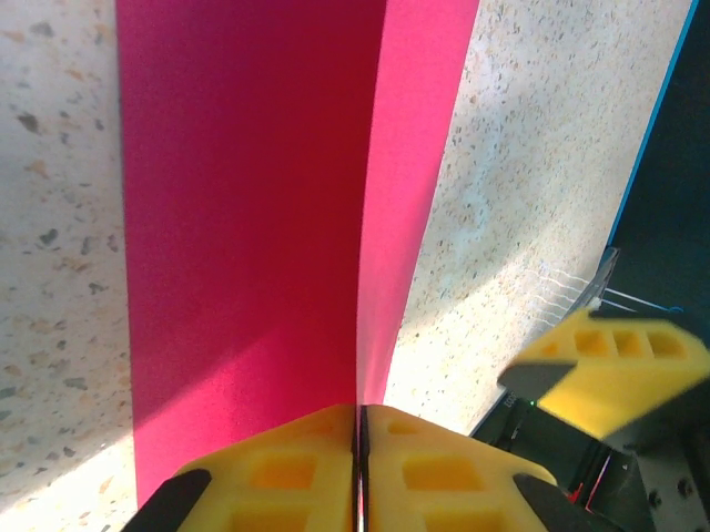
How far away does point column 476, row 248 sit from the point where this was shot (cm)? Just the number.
19.5

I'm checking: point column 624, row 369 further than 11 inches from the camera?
no

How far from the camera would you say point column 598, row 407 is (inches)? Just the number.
6.3

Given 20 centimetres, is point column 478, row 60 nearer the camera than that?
yes

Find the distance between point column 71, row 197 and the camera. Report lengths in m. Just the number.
0.065

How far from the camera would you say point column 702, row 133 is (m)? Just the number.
0.464

